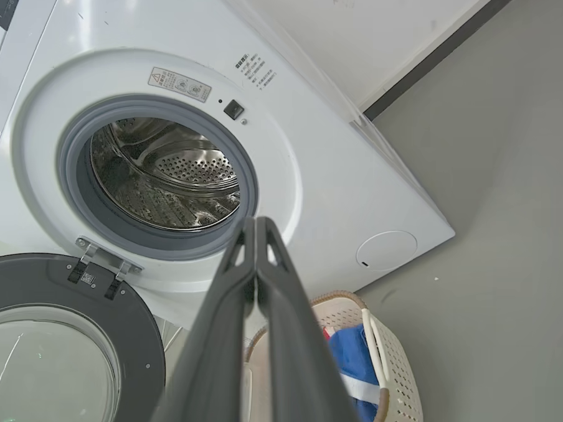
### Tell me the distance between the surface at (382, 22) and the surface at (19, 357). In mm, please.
1140 mm

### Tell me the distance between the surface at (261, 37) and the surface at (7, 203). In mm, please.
521 mm

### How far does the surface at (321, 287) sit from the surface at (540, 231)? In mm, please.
385 mm

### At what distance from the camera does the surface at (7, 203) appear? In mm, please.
496 mm

